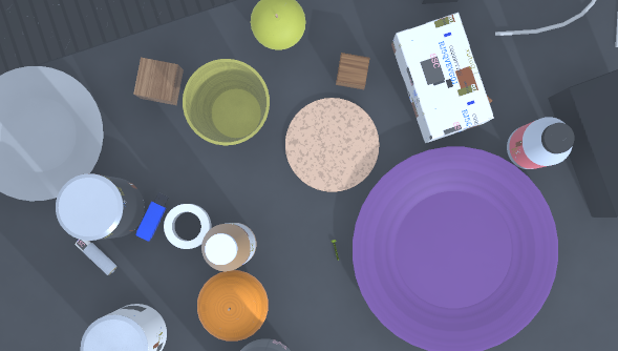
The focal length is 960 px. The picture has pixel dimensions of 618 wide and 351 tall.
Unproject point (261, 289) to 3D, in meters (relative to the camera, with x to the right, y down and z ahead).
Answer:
(-0.050, 0.121, 1.024)

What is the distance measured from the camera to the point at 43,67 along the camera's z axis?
1.064 meters

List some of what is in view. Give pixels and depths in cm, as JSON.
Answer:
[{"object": "USB stick", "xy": [152, 218], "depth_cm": 106.4}, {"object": "cube", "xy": [158, 81], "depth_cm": 103.8}, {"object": "cup", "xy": [226, 102], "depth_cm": 107.3}, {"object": "box", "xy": [442, 78], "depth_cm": 100.4}]

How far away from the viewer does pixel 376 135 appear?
42.09 inches

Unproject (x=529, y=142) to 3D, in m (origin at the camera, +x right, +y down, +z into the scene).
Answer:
(0.224, -0.034, 0.965)

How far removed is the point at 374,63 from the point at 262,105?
14.1 centimetres

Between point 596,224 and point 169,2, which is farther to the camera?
point 169,2

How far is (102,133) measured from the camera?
106.1 centimetres

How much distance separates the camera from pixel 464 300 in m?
1.061

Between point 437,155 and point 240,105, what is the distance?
0.225m

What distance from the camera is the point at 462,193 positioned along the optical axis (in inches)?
41.93

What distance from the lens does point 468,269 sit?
1.062 m

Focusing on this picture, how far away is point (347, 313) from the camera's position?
106.6 centimetres

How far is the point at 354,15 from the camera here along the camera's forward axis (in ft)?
3.539

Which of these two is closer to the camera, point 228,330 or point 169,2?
point 228,330

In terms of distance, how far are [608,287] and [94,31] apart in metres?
1.253

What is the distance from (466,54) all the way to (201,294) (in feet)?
1.237
